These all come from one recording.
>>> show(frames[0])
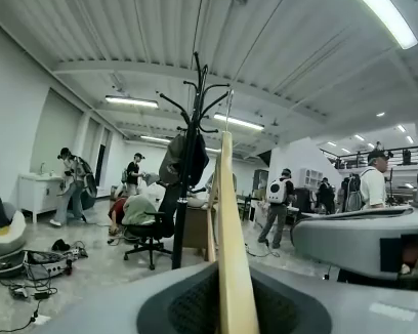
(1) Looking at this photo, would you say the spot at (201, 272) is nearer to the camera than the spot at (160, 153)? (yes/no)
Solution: yes
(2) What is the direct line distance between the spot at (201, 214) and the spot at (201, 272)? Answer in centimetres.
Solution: ~204 cm
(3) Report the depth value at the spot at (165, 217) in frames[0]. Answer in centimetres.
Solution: ~200 cm
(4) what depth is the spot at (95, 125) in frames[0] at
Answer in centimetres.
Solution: ~474 cm
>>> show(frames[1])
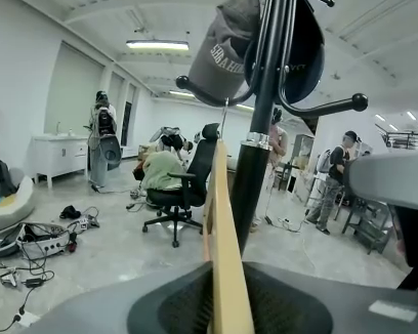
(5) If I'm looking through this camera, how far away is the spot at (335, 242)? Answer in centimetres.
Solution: ~170 cm
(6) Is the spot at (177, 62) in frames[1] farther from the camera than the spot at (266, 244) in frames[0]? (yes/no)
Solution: yes
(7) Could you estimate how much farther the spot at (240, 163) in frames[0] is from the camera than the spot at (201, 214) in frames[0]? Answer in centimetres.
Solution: ~317 cm
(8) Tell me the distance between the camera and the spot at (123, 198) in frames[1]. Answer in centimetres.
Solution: ~231 cm
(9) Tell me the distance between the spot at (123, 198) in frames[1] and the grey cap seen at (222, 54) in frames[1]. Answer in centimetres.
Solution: ~257 cm
